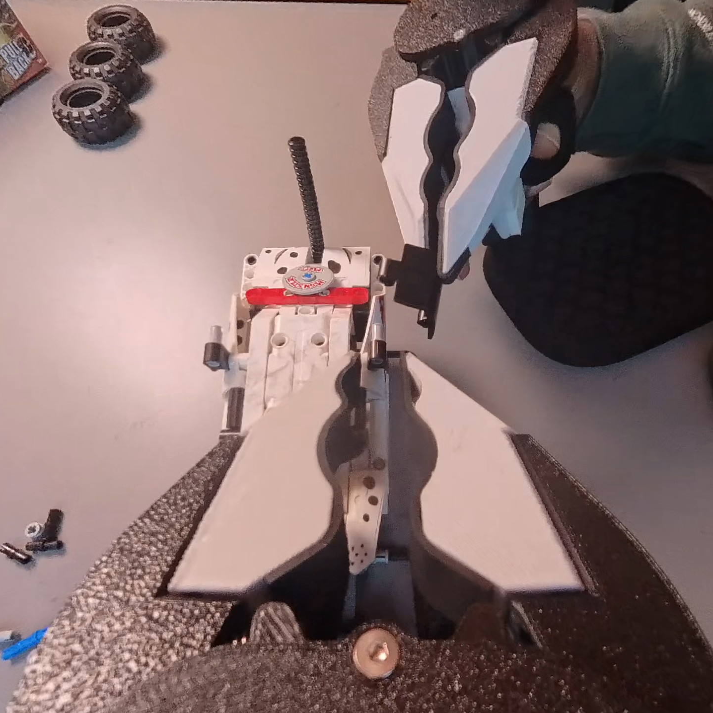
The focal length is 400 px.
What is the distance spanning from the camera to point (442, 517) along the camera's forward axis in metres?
0.07

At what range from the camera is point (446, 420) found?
0.10 m

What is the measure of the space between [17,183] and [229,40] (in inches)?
9.65

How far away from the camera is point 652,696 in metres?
0.04

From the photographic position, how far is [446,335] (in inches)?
10.49

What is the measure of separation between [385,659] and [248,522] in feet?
0.12

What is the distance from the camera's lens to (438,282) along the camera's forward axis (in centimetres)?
15.8

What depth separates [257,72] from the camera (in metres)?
0.42

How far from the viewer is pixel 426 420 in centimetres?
9.9

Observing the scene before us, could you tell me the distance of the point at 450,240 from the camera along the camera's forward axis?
0.513 ft

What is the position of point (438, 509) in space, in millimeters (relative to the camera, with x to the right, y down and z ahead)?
(16, 30, 74)

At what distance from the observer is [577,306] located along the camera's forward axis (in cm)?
24.7

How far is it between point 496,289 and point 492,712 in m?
0.26

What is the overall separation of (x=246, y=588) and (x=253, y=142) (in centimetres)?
38.5

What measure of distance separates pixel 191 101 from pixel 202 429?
321mm

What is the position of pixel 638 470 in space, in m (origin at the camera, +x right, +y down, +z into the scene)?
(0.165, 0.067, 0.211)

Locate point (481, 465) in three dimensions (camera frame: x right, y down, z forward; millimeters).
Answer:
(28, 24, 83)
